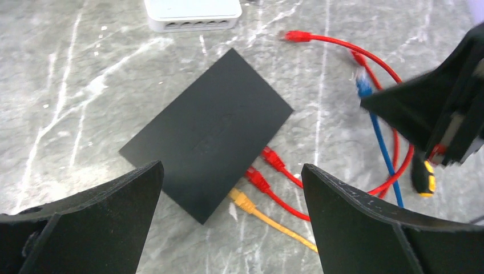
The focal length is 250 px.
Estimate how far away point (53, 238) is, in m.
0.065
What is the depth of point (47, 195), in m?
0.207
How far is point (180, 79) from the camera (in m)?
0.267
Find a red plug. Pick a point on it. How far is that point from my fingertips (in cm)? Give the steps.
Where the fingertips would meet: at (231, 167), depth ≈ 14.9 cm
Red plug: at (254, 176), depth ≈ 25.7 cm
Forward = object depth − fingertip depth = 25.7 − 14.9 = 10.8 cm
Right of the fingertips ≈ 2.0 cm
Down from the fingertips ≈ 2.2 cm
Total distance = √(forward² + right² + down²) = √(10.8² + 2.0² + 2.2²) = 11.2 cm
